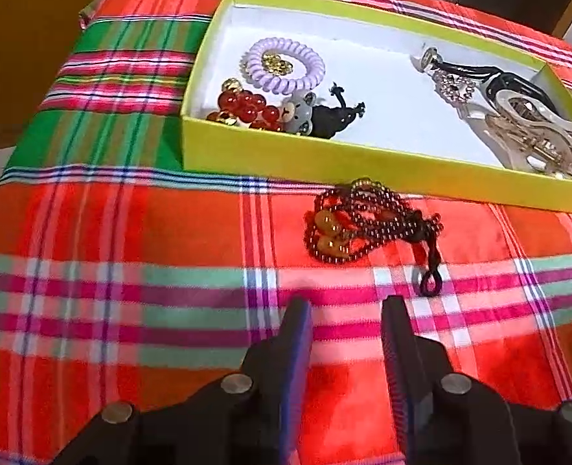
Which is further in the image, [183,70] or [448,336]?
[183,70]

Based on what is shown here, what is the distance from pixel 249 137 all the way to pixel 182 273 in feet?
0.214

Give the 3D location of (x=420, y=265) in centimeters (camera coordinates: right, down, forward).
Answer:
(6.4, 1.6, 18.3)

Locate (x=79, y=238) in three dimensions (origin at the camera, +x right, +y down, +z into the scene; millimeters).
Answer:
(-94, 4, 164)

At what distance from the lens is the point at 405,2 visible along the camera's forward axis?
1.148 ft

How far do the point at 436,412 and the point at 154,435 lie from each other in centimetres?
5.9

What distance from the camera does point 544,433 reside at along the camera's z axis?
0.062 metres

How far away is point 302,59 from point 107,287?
190 millimetres

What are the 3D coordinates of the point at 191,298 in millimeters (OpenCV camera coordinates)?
(-39, 27, 159)

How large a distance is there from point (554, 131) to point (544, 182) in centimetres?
4.7

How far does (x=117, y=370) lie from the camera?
138mm

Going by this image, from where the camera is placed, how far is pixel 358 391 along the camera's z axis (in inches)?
5.80

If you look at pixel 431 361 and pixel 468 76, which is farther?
pixel 468 76

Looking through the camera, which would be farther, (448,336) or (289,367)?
(448,336)

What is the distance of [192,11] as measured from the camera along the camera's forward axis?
0.918 feet

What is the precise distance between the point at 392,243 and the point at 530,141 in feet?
0.397

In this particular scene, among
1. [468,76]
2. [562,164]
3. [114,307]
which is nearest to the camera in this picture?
[114,307]

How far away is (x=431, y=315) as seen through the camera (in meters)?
0.169

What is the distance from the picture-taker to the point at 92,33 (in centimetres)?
25.0

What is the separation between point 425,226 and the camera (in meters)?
0.186

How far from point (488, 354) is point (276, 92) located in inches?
7.28

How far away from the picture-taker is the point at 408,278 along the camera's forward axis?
0.178 meters

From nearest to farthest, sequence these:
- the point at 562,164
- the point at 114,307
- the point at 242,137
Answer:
the point at 114,307, the point at 242,137, the point at 562,164
